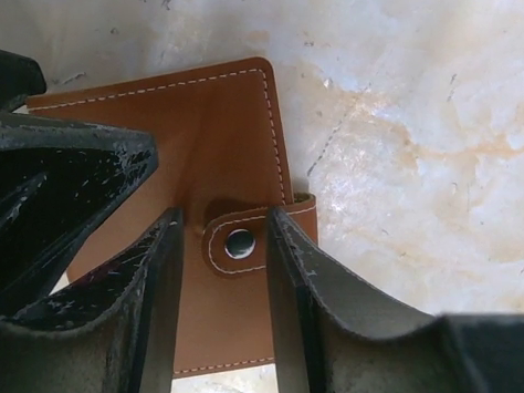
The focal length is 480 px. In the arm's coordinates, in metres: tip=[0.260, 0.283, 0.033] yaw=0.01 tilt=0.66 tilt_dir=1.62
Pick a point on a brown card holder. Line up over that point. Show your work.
Brown card holder: at (206, 107)
Spot straight below the gripper: (224, 215)
Offset right in the picture ~ -0.006 m
Offset up in the picture ~ 0.033 m
Picture right, in the arm's axes = (cos(yaw), sin(yaw)) = (cos(0.01), sin(0.01)) = (1.000, 0.010)
Picture up, in the arm's axes = (-sin(yaw), cos(yaw)) = (-0.010, 1.000)
Move = offset right * picture right + offset up * picture up = -0.006 * (1.000, 0.010) + 0.033 * (-0.010, 1.000) = (-0.006, 0.033) m
Goal = tip + move = (0.260, 0.283) + (-0.006, 0.033) = (0.254, 0.316) m
Distance to move = sqrt((-0.006)**2 + 0.033**2) = 0.034 m
Lined up already (within 0.02 m)? 0.034 >= 0.02, so no
